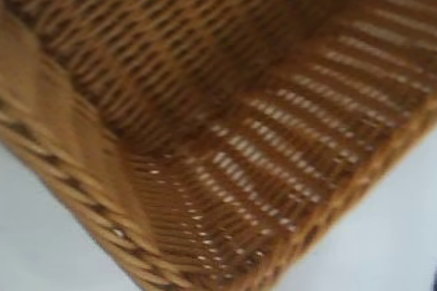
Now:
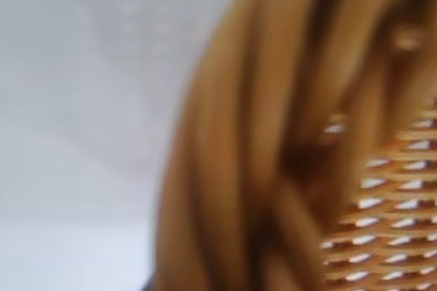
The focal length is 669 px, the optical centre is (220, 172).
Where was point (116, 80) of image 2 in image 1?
out of view
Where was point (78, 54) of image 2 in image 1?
out of view
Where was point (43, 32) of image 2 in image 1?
out of view
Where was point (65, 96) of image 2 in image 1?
out of view
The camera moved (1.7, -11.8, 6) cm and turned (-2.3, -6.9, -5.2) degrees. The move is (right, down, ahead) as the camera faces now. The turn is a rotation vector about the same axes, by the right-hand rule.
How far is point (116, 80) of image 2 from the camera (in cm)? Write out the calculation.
Same point in image 1: out of view, so can't triangulate
Depth by eye ≈ 21.9 cm
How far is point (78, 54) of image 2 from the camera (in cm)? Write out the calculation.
Same point in image 1: out of view, so can't triangulate
Depth by eye ≈ 21.2 cm
